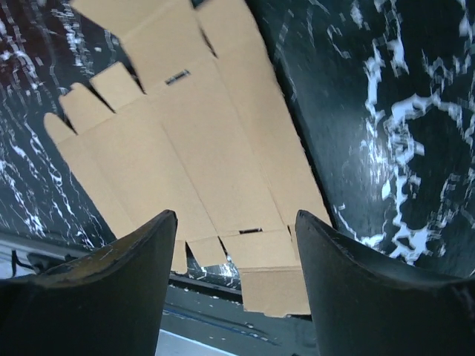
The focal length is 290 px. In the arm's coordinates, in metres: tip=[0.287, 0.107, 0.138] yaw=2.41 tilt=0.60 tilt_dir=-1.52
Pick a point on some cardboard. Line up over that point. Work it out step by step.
Cardboard: pixel (203, 146)
Where the gripper would land: (302, 144)
Offset right in the picture ~ -0.101 m
Offset up in the picture ~ -0.017 m
Picture right, in the arm's axes = (cos(yaw), sin(yaw)) = (cos(2.41), sin(2.41)) = (-0.744, 0.668)
Picture up, in the arm's axes = (-sin(yaw), cos(yaw)) = (-0.668, -0.744)
Move = offset right * picture right + offset up * picture up = -0.101 * (-0.744, 0.668) + (-0.017) * (-0.668, -0.744) = (0.087, -0.055) m
New position = tip + move = (0.287, 0.107) + (0.087, -0.055) = (0.374, 0.052) m
Length of the move = sqrt(0.087**2 + (-0.055)**2) = 0.103 m
Lined up before the move (within 0.02 m)? 0.103 >= 0.02, so no
